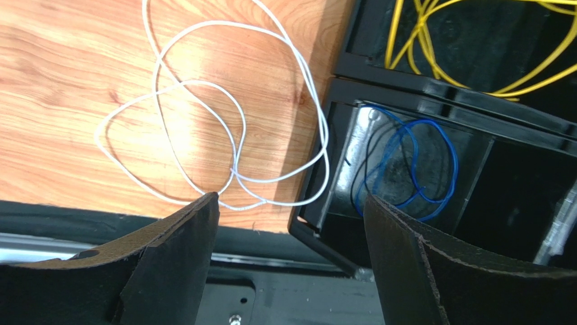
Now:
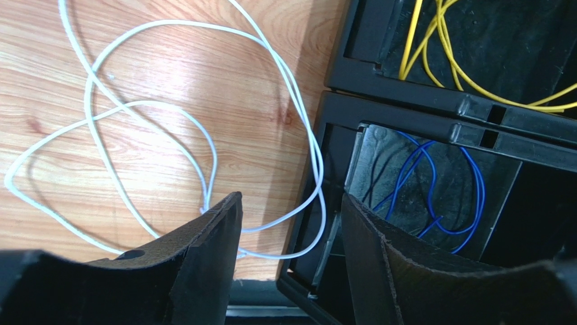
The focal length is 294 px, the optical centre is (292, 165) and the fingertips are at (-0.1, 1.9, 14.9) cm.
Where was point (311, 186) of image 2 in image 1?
[318, 150]
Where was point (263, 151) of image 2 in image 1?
[281, 125]
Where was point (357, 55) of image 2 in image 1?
[355, 51]
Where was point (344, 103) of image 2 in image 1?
[345, 85]
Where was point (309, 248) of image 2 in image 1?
[316, 196]
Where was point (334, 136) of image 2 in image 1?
[337, 111]
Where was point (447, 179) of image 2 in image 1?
[428, 155]
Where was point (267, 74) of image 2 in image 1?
[287, 64]
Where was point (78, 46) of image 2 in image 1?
[152, 39]
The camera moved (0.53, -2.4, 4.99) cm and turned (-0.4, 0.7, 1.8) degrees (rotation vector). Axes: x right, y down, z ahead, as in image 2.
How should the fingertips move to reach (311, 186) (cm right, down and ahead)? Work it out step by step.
In image 1: (318, 150)
Lens distortion: small
Corrected for the turn = (318, 150) rotated by (0.4, -0.7, -1.8) degrees = (314, 147)
Disparity in y = 147 − 186 = -39 px
Pixels from centre = 147 − 165 = -18 px
Depth = (focal length × move down − pixels from centre × move ahead) / disparity = (294 × (-2.4) − (-18) × 4.99) / (-39) = (-705.6 − (-89.82)) / (-39) = -615.78 / (-39) = 15.8 cm
Right of the camera = (x − centre x) × depth / focal length = (311 − 292) × 15.8 / 294 = 1.0 cm
Down from the camera = (y − centre y) × depth / focal length = (186 − 165) × 15.8 / 294 = 1.1 cm
From the fingertips = (right, down, depth) − fingertips = (1.0, 1.1, 15.8) − (-0.1, 1.9, 14.9) = (1.1, -0.8, 0.9) cm
Between the fingers? maybe
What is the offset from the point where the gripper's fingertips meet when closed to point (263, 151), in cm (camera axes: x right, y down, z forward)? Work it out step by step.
In image 1: (281, 125)
Lens distortion: small
Corrected for the turn = (281, 125) rotated by (0.4, -0.7, -1.8) degrees = (276, 123)
Disparity in y = 123 − 151 = -28 px
Pixels from centre = 123 − 165 = -42 px
Depth = (focal length × move down − pixels from centre × move ahead) / disparity = (294 × (-2.4) − (-42) × 4.99) / (-28) = (-705.6 − (-209.58)) / (-28) = -496.02 / (-28) = 17.7 cm
Right of the camera = (x − centre x) × depth / focal length = (263 − 292) × 17.7 / 294 = -1.7 cm
Down from the camera = (y − centre y) × depth / focal length = (151 − 165) × 17.7 / 294 = -0.8 cm
From the fingertips = (right, down, depth) − fingertips = (-1.7, -0.8, 17.7) − (-0.1, 1.9, 14.9) = (-1.6, -2.7, 2.8) cm
Between the fingers? no
